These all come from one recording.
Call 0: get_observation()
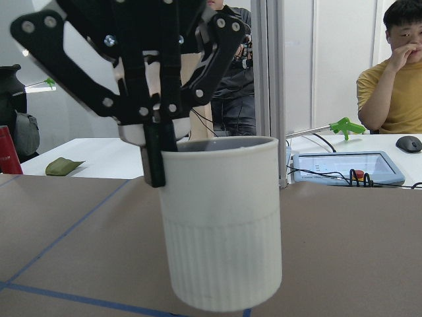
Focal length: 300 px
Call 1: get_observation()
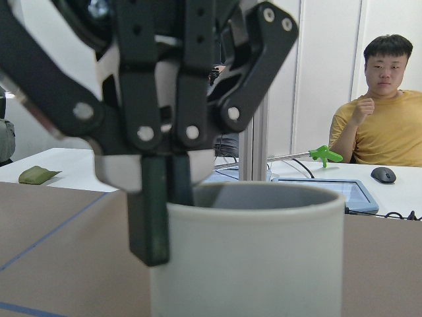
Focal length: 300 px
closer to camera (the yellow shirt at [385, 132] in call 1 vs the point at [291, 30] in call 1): the point at [291, 30] in call 1
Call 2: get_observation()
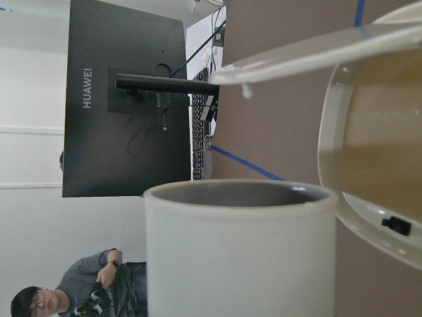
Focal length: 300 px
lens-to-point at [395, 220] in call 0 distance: 55.7cm
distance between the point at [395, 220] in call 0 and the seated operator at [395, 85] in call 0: 109.9cm
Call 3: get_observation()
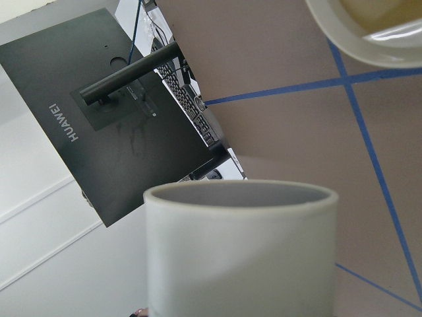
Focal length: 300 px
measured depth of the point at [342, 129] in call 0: 118.1cm
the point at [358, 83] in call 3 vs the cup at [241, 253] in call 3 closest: the cup at [241, 253] in call 3
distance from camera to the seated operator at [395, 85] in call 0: 141.6cm
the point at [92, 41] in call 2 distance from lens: 79.2cm
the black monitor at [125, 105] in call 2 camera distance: 79.0cm
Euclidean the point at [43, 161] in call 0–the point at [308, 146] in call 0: 115.8cm
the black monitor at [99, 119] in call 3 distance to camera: 75.2cm
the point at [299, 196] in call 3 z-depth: 18.7cm
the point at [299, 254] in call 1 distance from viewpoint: 11.3cm
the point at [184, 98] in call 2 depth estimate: 86.5cm
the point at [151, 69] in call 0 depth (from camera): 19.6cm
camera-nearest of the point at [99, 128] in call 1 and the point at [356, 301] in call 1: the point at [99, 128] in call 1
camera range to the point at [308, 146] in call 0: 120.0cm
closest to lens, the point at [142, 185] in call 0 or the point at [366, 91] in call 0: the point at [142, 185] in call 0
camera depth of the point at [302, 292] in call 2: 12.2cm
